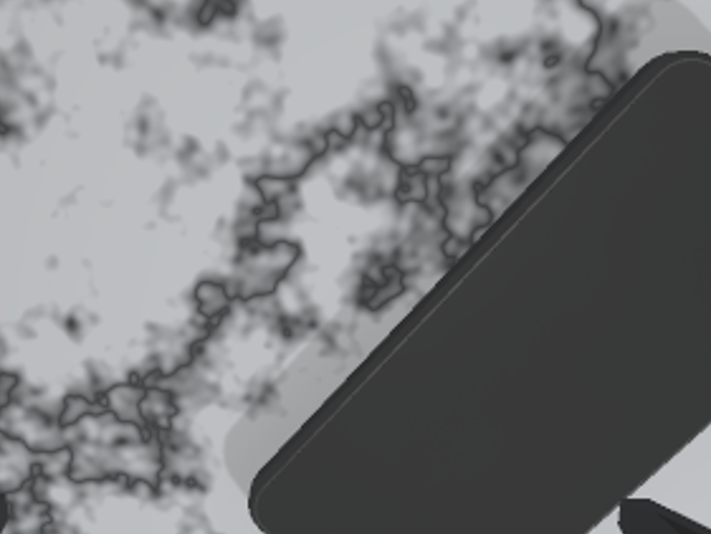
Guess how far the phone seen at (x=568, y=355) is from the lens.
17.9 centimetres

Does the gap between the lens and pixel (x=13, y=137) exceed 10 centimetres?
Yes

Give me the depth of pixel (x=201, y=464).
18.9 centimetres

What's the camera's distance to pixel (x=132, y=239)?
17.5 centimetres

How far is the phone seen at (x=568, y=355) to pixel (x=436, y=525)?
5.1 centimetres

